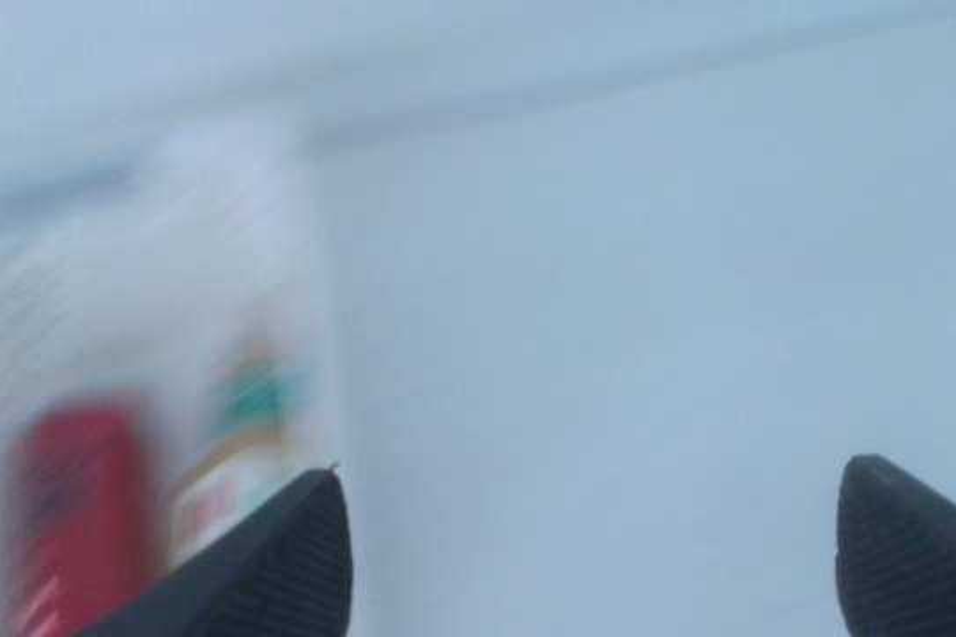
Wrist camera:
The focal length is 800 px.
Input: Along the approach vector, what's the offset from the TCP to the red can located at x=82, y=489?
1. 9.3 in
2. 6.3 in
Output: 1.
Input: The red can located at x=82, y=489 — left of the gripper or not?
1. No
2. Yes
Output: 2.
